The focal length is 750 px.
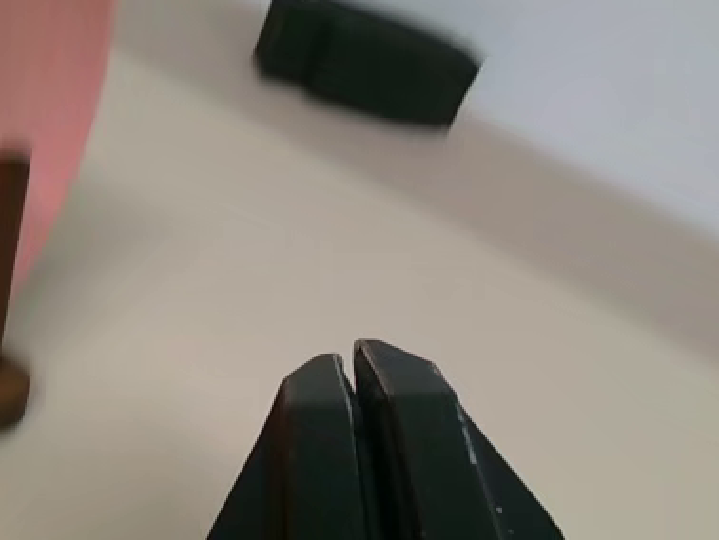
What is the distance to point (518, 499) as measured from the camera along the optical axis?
2.69 inches

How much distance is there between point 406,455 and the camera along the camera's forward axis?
0.068 meters

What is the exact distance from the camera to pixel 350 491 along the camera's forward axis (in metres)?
0.065

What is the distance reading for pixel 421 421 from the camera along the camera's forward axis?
72mm

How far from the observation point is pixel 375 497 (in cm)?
7.1

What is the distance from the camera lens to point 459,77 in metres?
0.553
